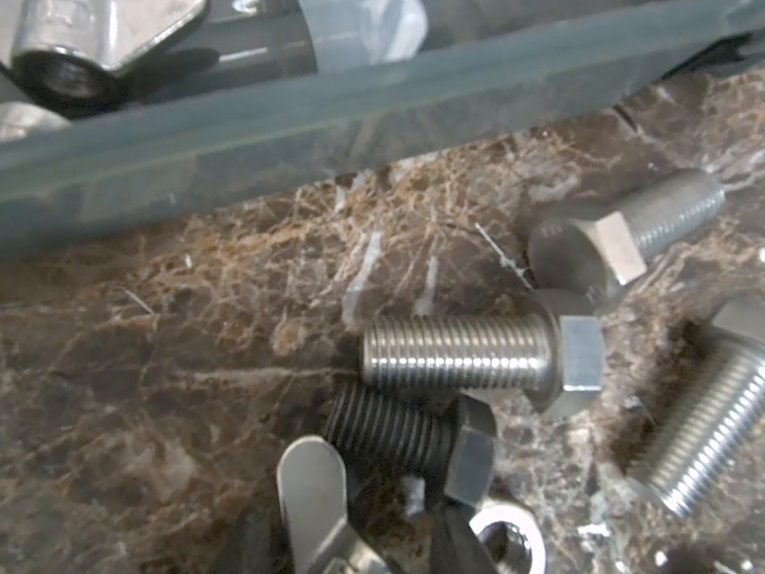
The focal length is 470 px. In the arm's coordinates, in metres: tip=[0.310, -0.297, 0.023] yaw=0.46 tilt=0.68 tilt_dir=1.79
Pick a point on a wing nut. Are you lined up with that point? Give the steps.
Wing nut: at (337, 570)
Spot straight below the gripper: (348, 535)
Gap right in the image ~ -0.002 m
Gap up in the image ~ -0.006 m
Image right, in the arm's axes = (cos(yaw), sin(yaw)) = (cos(0.46), sin(0.46)) = (0.896, 0.444)
Image up, in the arm's axes = (-sin(yaw), cos(yaw)) = (-0.444, 0.896)
Move = gap right * image right + gap up * image up = -0.002 * (0.896, 0.444) + (-0.006) * (-0.444, 0.896) = (0.001, -0.006) m
Goal = tip + move = (0.310, -0.297) + (0.001, -0.006) = (0.311, -0.303) m
Distance to move = sqrt(0.001**2 + (-0.006)**2) = 0.006 m
Lined up (within 0.02 m)? 0.006 < 0.02, so yes
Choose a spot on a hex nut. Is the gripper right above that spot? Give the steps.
Hex nut: at (509, 549)
Spot straight below the gripper: (348, 535)
Gap right in the image ~ 0.040 m
Gap up in the image ~ -0.007 m
Image right, in the arm's axes = (cos(yaw), sin(yaw)) = (cos(0.46), sin(0.46)) = (0.896, 0.444)
Image up, in the arm's axes = (-sin(yaw), cos(yaw)) = (-0.444, 0.896)
Move = gap right * image right + gap up * image up = 0.040 * (0.896, 0.444) + (-0.007) * (-0.444, 0.896) = (0.039, 0.011) m
Goal = tip + move = (0.310, -0.297) + (0.039, 0.011) = (0.349, -0.286) m
Distance to move = sqrt(0.039**2 + 0.011**2) = 0.041 m
Lined up (within 0.02 m)? 0.041 >= 0.02, so no
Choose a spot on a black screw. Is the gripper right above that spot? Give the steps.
Black screw: at (400, 440)
Spot straight below the gripper: (348, 535)
Gap right in the image ~ 0.011 m
Gap up in the image ~ 0.017 m
Image right, in the arm's axes = (cos(yaw), sin(yaw)) = (cos(0.46), sin(0.46)) = (0.896, 0.444)
Image up, in the arm's axes = (-sin(yaw), cos(yaw)) = (-0.444, 0.896)
Move = gap right * image right + gap up * image up = 0.011 * (0.896, 0.444) + 0.017 * (-0.444, 0.896) = (0.002, 0.020) m
Goal = tip + move = (0.310, -0.297) + (0.002, 0.020) = (0.312, -0.277) m
Distance to move = sqrt(0.002**2 + 0.020**2) = 0.02010 m
Lined up (within 0.02 m)? 0.02010 >= 0.02, so no
